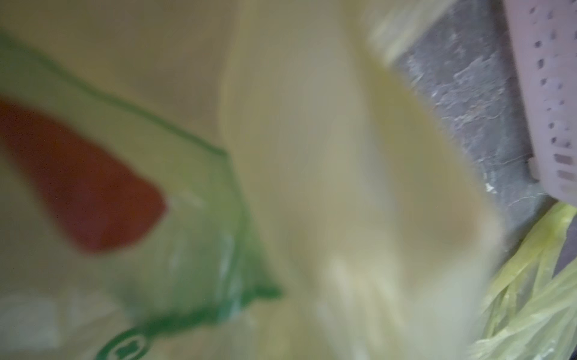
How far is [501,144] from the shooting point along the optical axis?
0.125 m

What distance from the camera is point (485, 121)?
0.119 meters

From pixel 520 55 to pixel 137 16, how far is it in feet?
0.593

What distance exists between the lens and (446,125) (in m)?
0.115

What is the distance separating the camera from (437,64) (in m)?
0.104

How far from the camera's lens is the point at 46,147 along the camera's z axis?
0.072m

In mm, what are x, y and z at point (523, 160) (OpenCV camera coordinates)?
(155, -11, 132)

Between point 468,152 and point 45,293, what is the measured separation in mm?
213

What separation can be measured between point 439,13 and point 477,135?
0.068 m

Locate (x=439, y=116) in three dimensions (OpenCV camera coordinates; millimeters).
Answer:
(85, -32, 112)

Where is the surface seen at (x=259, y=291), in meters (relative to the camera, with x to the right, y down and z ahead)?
(-0.014, 0.055, 0.106)

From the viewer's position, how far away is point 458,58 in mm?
106

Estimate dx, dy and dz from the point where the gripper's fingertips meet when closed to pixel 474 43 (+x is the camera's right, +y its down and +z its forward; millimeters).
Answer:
(99, -117, 11)

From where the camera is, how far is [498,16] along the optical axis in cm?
10.5

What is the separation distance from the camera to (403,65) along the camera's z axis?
0.329 feet

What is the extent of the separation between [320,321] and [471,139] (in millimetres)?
130

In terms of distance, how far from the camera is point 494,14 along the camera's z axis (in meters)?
0.104

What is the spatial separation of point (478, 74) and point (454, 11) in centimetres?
3.5

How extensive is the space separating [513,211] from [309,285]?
0.154 metres
